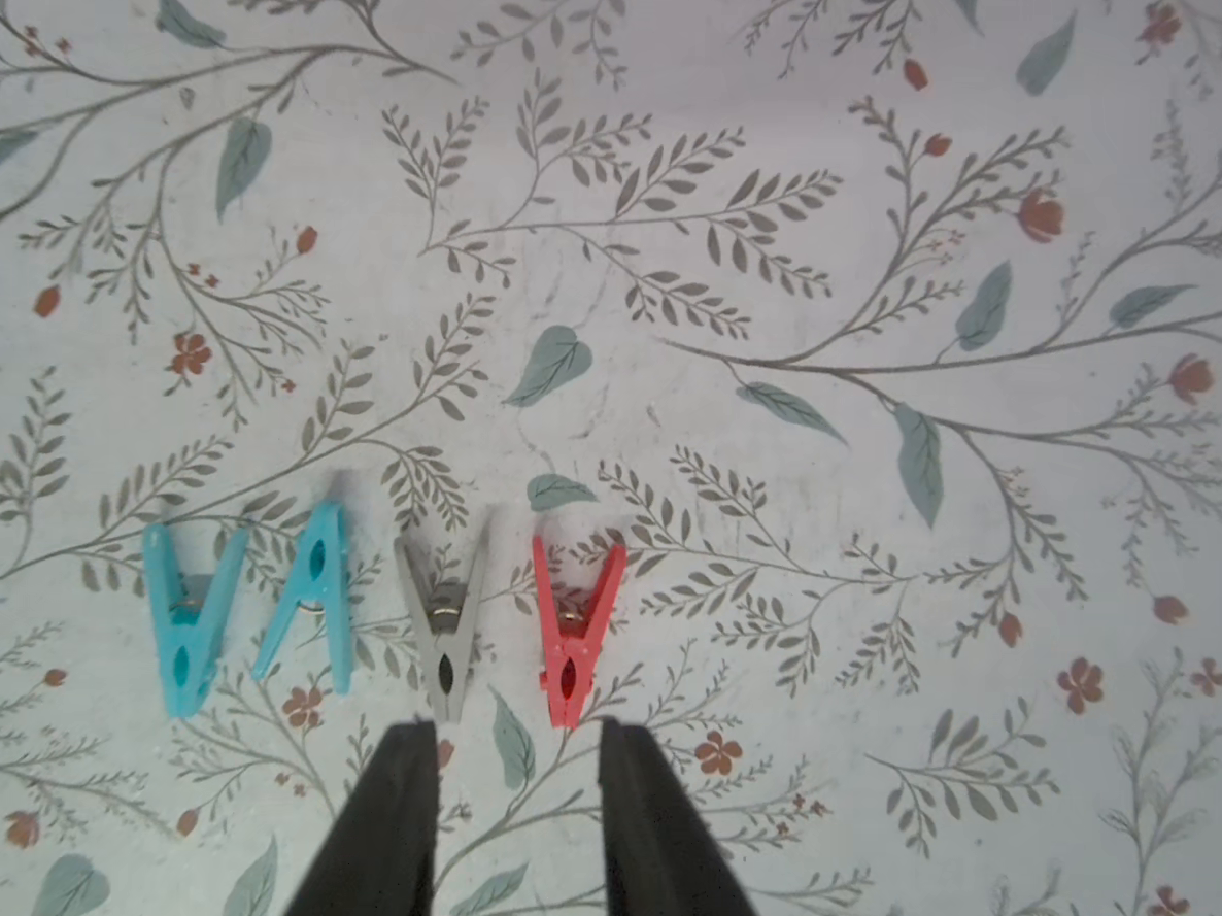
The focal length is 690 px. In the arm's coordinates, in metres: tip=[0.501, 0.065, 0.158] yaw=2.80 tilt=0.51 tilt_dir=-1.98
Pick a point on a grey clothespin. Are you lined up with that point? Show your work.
Grey clothespin: pixel (444, 604)
Where the gripper would land: (504, 555)
Gap right in the image: about -0.020 m
Gap up in the image: about -0.015 m
Image right, in the arm's axes = (cos(yaw), sin(yaw)) = (cos(2.80), sin(2.80)) = (-0.942, 0.335)
Image up, in the arm's axes = (-sin(yaw), cos(yaw)) = (-0.335, -0.942)
Move = gap right * image right + gap up * image up = -0.020 * (-0.942, 0.335) + (-0.015) * (-0.335, -0.942) = (0.024, 0.007) m
Goal = tip + move = (0.501, 0.065) + (0.024, 0.007) = (0.525, 0.072) m
Length of the move = sqrt(0.024^2 + 0.007^2) = 0.025 m
Lined up (within 0.02 m)? 0.025 >= 0.02, so no
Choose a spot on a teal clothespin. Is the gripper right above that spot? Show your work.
Teal clothespin: pixel (313, 582)
Where the gripper would land: (504, 555)
Gap right in the image: about -0.061 m
Gap up in the image: about -0.006 m
Image right, in the arm's axes = (cos(yaw), sin(yaw)) = (cos(2.80), sin(2.80)) = (-0.942, 0.335)
Image up, in the arm's axes = (-sin(yaw), cos(yaw)) = (-0.335, -0.942)
Move = gap right * image right + gap up * image up = -0.061 * (-0.942, 0.335) + (-0.006) * (-0.335, -0.942) = (0.059, -0.015) m
Goal = tip + move = (0.501, 0.065) + (0.059, -0.015) = (0.560, 0.050) m
Length of the move = sqrt(0.059^2 + (-0.015)^2) = 0.061 m
Lined up (within 0.02 m)? 0.061 >= 0.02, so no
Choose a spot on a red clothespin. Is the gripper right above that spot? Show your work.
Red clothespin: pixel (568, 647)
Where the gripper would land: (504, 555)
Gap right in the image: about 0.021 m
Gap up in the image: about -0.026 m
Image right, in the arm's axes = (cos(yaw), sin(yaw)) = (cos(2.80), sin(2.80)) = (-0.942, 0.335)
Image up, in the arm's axes = (-sin(yaw), cos(yaw)) = (-0.335, -0.942)
Move = gap right * image right + gap up * image up = 0.021 * (-0.942, 0.335) + (-0.026) * (-0.335, -0.942) = (-0.011, 0.032) m
Goal = tip + move = (0.501, 0.065) + (-0.011, 0.032) = (0.490, 0.097) m
Length of the move = sqrt((-0.011)^2 + 0.032^2) = 0.034 m
Lined up (within 0.02 m)? 0.034 >= 0.02, so no
